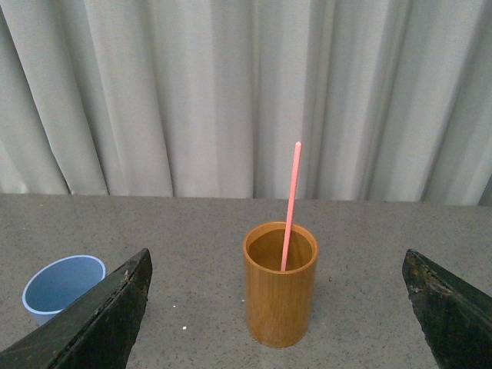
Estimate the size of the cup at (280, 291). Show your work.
Real size ≈ 14.8 cm
Edges: (280, 221), (280, 347)
Size in pixels = 347 - 221 = 126 px
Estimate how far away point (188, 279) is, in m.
0.46
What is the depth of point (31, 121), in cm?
56.9
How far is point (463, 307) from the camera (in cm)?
7.5
